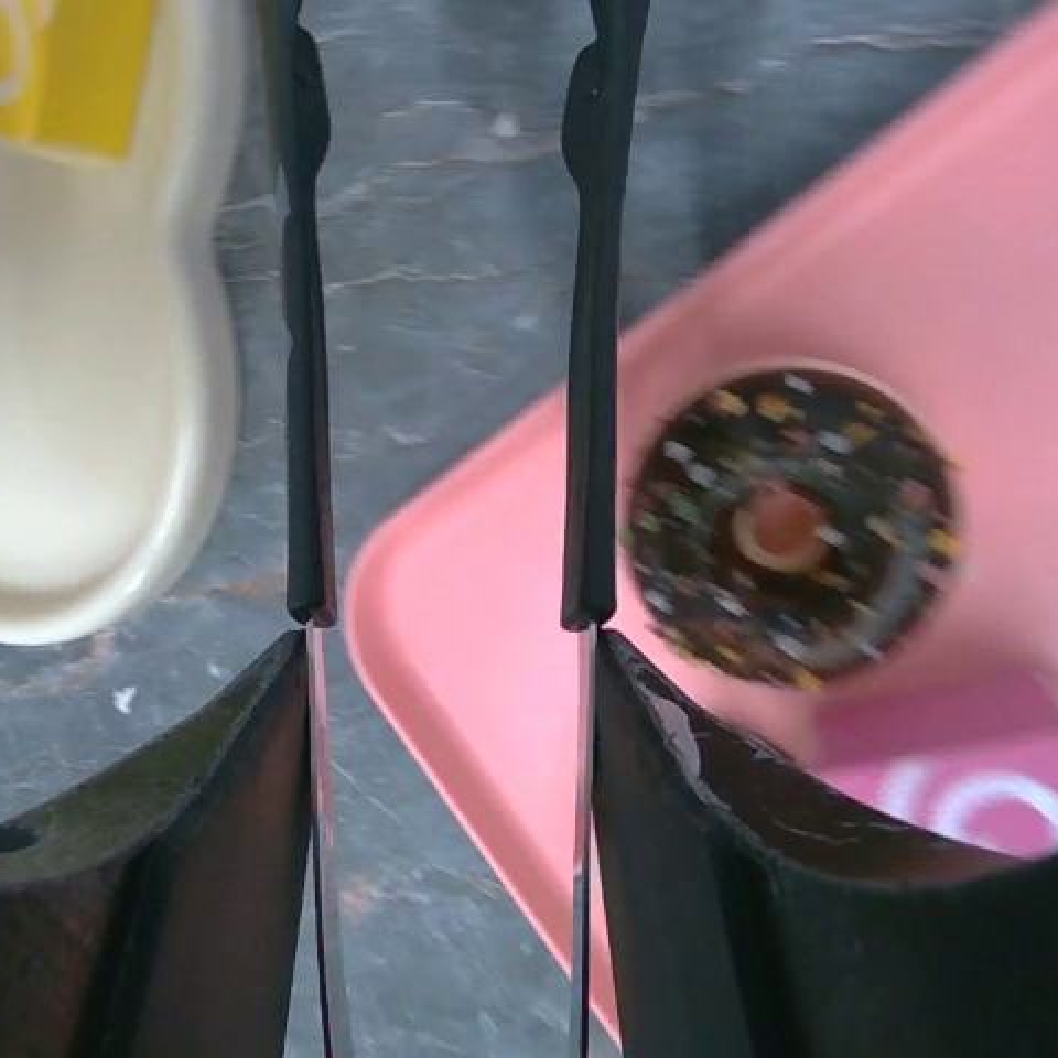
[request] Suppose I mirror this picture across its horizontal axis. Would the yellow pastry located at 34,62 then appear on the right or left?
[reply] Left.
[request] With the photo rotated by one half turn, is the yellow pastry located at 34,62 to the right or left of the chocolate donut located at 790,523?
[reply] Right.
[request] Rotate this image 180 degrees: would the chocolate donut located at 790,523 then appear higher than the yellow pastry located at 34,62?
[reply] Yes.
